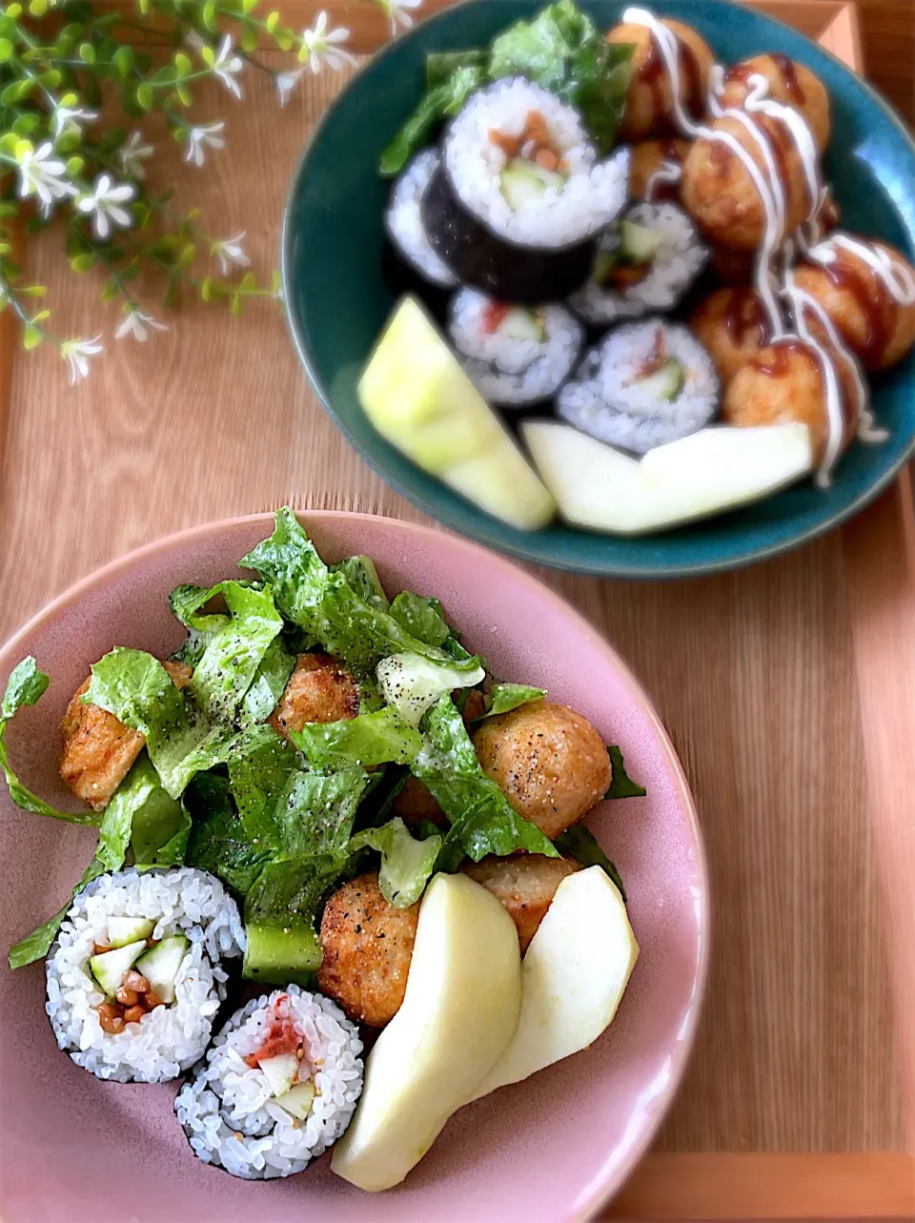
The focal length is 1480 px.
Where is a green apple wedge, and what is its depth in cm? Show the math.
Pixel: (436, 1033)
Endpoints: (372, 1191), (492, 897)
Span in pixels = √((492 − 372)² + (1191 − 897)²) = 318 px
Real span ≈ 7.2 cm
Depth = focal length × real span / span in pixels = 1480 × 7.2 / 318 = 33.5 cm
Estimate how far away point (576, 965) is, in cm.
34.1
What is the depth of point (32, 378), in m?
0.42
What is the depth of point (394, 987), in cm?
34.5
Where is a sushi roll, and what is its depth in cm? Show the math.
Pixel: (522, 194)
Endpoints: (520, 80), (525, 302)
Span in pixels = √((525 − 520)² + (302 − 80)²) = 222 px
Real span ≈ 6.0 cm
Depth = focal length × real span / span in pixels = 1480 × 6.0 / 222 = 40.0 cm
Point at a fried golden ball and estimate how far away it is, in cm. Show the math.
Pixel: (366, 950)
Endpoints: (363, 874), (370, 1027)
Span in pixels = √((370 − 363)² + (1027 − 874)²) = 153 px
Real span ≈ 3.6 cm
Depth = focal length × real span / span in pixels = 1480 × 3.6 / 153 = 34.8 cm
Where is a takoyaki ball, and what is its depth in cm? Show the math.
Pixel: (546, 764)
Endpoints: (487, 718), (594, 804)
Span in pixels = √((594 − 487)² + (804 − 718)²) = 137 px
Real span ≈ 3.3 cm
Depth = focal length × real span / span in pixels = 1480 × 3.3 / 137 = 35.6 cm
